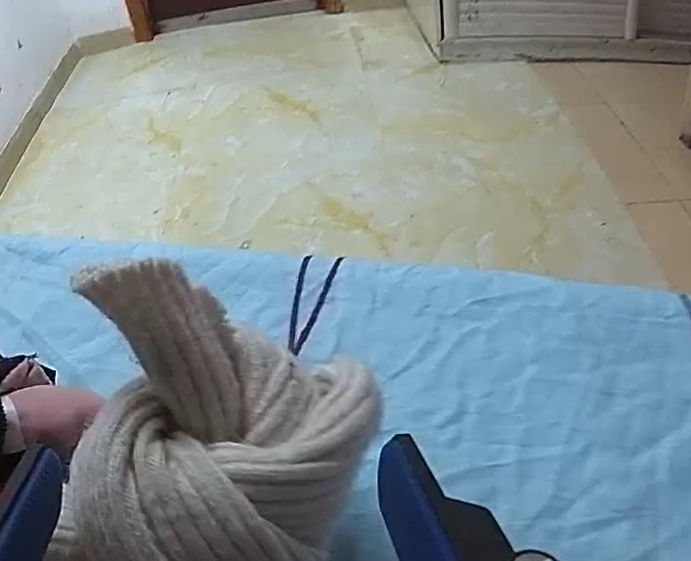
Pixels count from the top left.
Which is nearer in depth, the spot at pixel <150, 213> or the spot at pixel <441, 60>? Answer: The spot at pixel <150, 213>.
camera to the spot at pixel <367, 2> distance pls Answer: 2.41 metres.
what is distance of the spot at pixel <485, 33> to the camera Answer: 1.95 metres.
